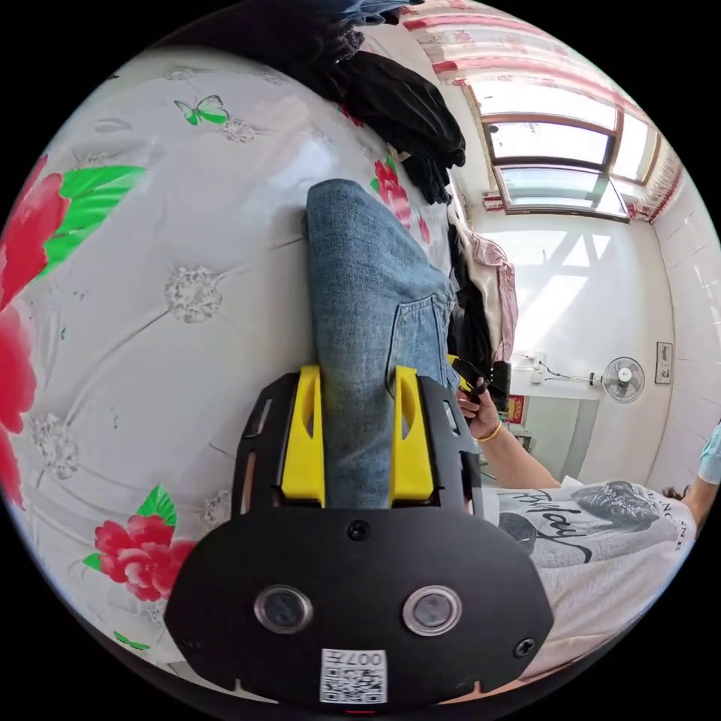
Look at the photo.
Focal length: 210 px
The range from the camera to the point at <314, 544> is 4.2 cm.
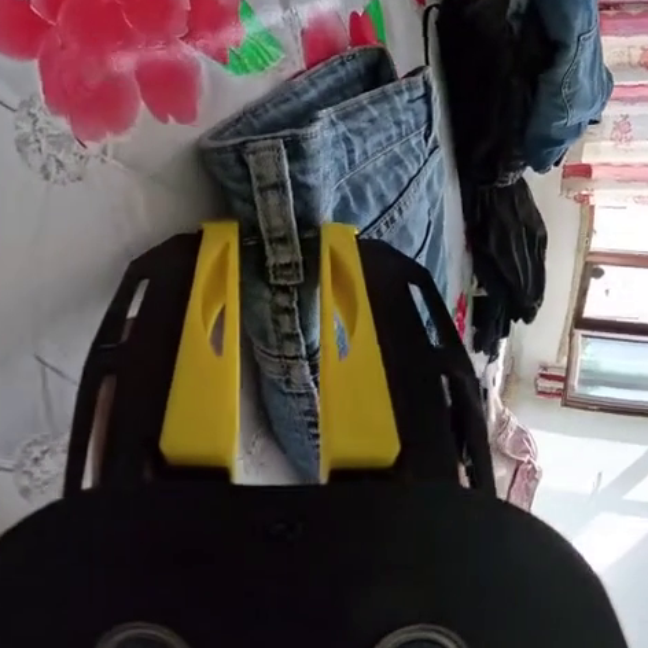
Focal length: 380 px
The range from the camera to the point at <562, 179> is 159.8 cm.
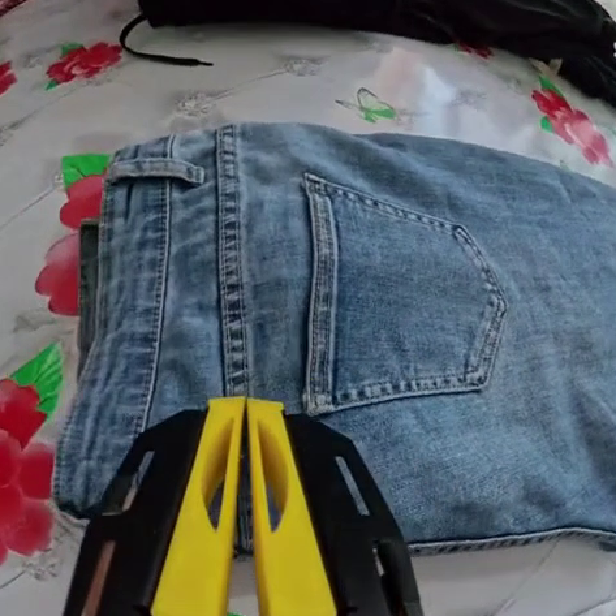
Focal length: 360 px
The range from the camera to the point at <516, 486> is 19.5 cm.
